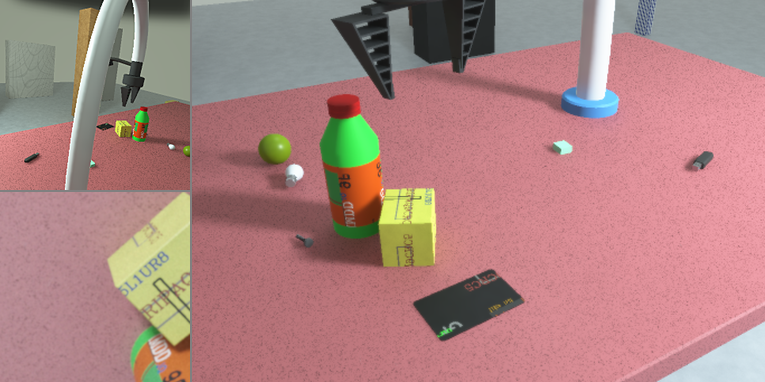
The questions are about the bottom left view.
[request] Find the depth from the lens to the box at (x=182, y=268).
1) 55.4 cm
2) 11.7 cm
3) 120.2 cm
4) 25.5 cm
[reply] 4
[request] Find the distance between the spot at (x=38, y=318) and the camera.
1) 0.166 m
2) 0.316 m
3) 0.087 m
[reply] 2
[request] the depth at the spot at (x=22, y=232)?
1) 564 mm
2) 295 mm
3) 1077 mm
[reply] 2
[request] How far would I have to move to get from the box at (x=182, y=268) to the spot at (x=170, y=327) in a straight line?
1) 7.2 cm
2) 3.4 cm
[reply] 2
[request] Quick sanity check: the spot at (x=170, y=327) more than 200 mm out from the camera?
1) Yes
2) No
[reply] 1
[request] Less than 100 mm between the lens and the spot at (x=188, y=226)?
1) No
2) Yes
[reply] 1
